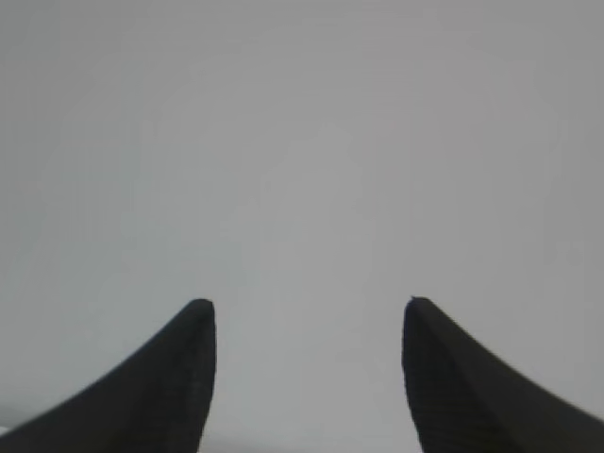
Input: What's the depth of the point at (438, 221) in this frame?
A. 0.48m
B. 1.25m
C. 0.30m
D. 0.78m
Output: A
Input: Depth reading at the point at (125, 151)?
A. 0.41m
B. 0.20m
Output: A
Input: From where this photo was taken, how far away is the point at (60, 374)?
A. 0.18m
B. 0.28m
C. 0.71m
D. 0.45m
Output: D
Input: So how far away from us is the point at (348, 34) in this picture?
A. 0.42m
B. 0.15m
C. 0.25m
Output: A
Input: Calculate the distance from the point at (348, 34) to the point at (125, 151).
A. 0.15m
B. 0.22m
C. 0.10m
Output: B
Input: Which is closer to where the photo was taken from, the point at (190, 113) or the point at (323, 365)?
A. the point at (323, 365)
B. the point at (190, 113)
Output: B
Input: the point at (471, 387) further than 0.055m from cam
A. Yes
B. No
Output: A
